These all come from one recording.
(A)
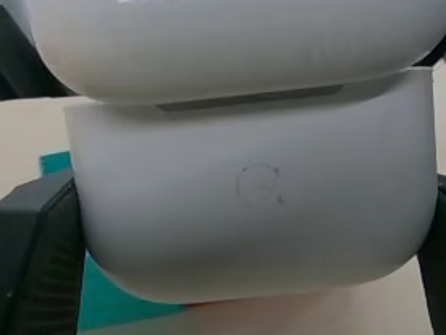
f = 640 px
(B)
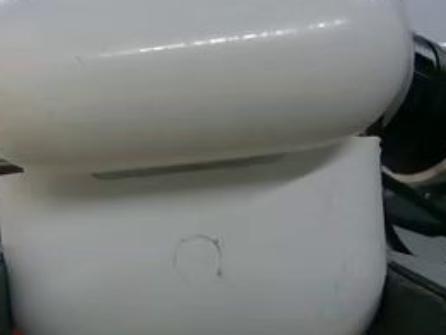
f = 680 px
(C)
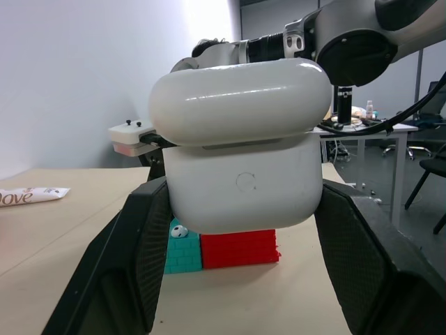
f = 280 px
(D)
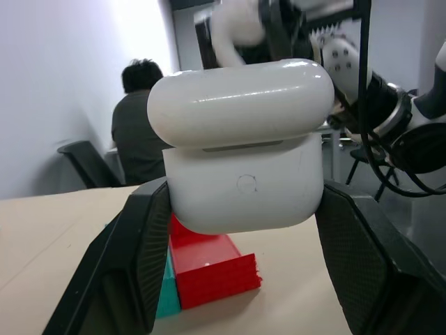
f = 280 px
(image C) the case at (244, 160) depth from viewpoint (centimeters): 8.5
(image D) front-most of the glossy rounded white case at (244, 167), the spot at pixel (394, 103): glossy rounded white case at (244, 167)
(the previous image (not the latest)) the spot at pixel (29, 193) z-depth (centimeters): 52.5
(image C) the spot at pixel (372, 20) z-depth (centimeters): 24.1
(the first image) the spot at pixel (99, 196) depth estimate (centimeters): 8.7
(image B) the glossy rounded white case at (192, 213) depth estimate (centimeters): 8.5
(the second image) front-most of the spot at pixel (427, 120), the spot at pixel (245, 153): spot at pixel (245, 153)
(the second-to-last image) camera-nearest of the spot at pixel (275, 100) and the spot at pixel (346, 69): spot at pixel (275, 100)
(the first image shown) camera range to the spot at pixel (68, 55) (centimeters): 8.0
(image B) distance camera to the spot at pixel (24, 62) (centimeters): 7.5
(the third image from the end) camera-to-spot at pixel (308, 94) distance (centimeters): 7.8
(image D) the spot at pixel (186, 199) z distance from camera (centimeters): 8.8
